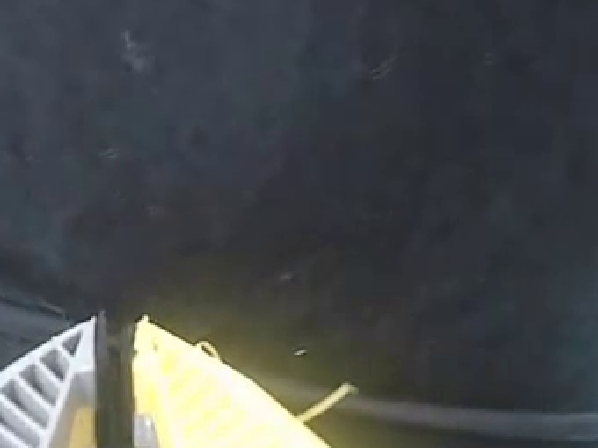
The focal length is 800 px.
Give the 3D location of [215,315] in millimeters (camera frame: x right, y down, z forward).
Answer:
(-14, 15, 132)

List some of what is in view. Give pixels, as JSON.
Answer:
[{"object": "thin black cable", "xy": [451, 417]}]

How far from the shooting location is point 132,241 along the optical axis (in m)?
0.128

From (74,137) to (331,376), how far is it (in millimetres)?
58

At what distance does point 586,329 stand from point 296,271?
0.051 meters

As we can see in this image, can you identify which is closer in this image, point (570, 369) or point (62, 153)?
point (62, 153)

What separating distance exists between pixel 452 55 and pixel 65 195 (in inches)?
2.64

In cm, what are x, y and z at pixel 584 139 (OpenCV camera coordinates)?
(4.7, -1.4, 14.2)

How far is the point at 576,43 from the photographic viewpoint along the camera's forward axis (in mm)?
140

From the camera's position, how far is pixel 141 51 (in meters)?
0.126

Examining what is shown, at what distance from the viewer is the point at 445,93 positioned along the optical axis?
0.448 feet

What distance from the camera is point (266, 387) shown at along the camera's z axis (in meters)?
0.134

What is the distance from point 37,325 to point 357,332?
0.174ft

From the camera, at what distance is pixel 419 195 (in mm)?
137

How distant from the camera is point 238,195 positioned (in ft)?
0.429

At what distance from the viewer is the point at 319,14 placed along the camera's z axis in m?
0.131

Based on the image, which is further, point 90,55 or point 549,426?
point 549,426
